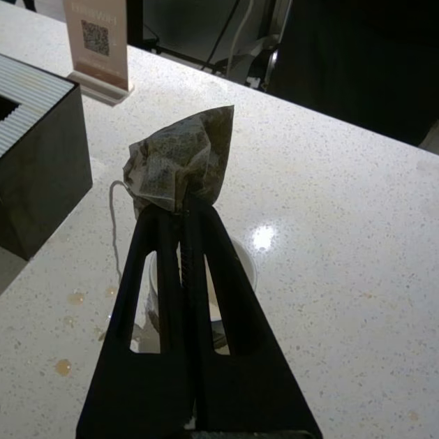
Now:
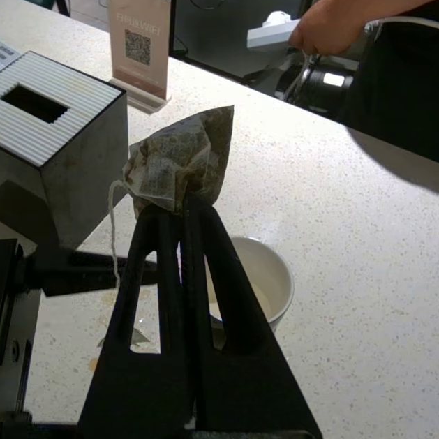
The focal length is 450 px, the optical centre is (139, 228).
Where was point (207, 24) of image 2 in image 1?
[176, 11]
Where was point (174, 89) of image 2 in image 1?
[137, 80]
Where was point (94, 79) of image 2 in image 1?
[45, 73]
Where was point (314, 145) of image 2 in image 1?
[279, 130]
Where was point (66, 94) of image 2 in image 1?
[17, 90]
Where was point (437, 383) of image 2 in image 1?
[405, 365]
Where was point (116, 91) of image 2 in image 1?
[69, 84]
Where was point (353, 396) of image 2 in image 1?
[323, 382]
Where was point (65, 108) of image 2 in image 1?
[16, 104]
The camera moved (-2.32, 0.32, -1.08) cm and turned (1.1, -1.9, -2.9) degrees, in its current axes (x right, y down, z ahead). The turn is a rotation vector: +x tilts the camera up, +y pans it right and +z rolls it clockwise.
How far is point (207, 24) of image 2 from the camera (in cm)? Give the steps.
Match in image 1: (176, 11)
Lens distortion: small
Corrected for the turn = (176, 11) rotated by (-1.1, 1.9, 2.9) degrees = (201, 23)
Shift in x = 201 - 207 = -6 px, too small to triangulate
Estimated depth ≈ 168.0 cm
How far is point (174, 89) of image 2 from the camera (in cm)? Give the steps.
Match in image 1: (137, 80)
Lens distortion: small
Corrected for the turn = (137, 80) rotated by (-1.1, 1.9, 2.9) degrees = (159, 90)
Shift in x = 159 - 174 = -15 px
Pixels from centre = 159 - 139 = 20 px
Depth = (focal length · move right - pixels from centre · move ahead) / shift = (450 · (-2.32) - 20 · (-1.08)) / (-15) = (-1044 - (-21.6)) / (-15) = -1022.4 / (-15) = 68.2 cm
